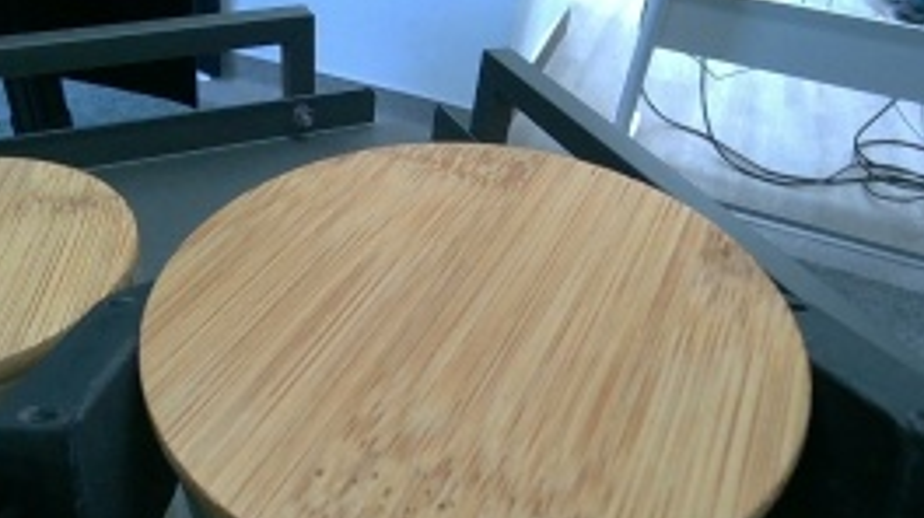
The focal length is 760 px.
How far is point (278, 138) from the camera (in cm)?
34.3
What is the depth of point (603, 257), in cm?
7.1
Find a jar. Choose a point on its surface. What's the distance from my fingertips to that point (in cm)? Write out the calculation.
Where the fingertips would meet: pixel (436, 326), depth ≈ 11.2 cm
Jar: pixel (477, 390), depth ≈ 6.0 cm
Forward = object depth - fingertip depth = 6.0 - 11.2 = -5.2 cm
Right of the fingertips ≈ -0.1 cm
Down from the fingertips ≈ 0.2 cm
Total distance = √(forward² + right² + down²) = √((-5.2)² + (-0.1)² + 0.2²) = 5.2 cm
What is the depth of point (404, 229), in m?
0.074
